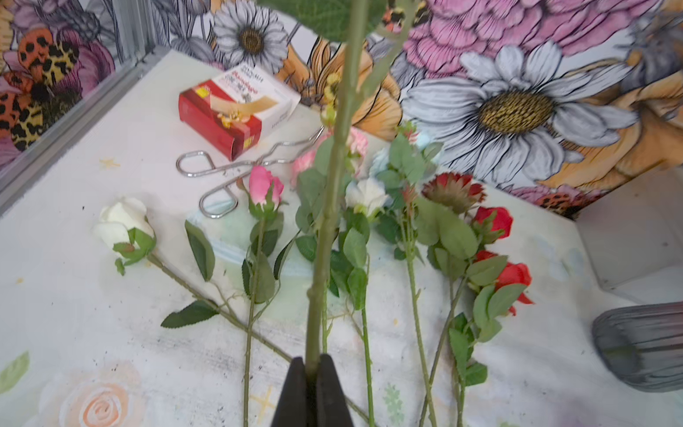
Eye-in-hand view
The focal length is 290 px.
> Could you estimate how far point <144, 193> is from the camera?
341 millimetres
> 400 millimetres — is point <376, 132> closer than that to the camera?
no
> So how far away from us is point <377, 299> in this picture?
388 millimetres
